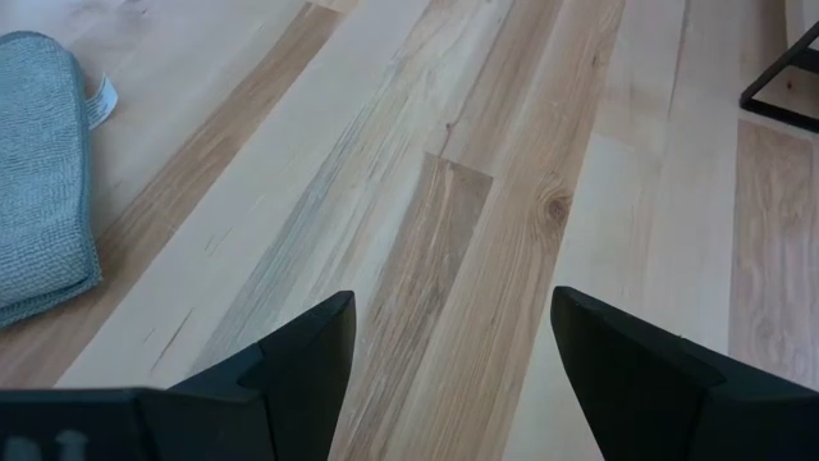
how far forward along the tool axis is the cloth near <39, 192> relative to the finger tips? I'd say 8.2cm.
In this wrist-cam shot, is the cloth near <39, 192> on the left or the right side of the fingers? Left!
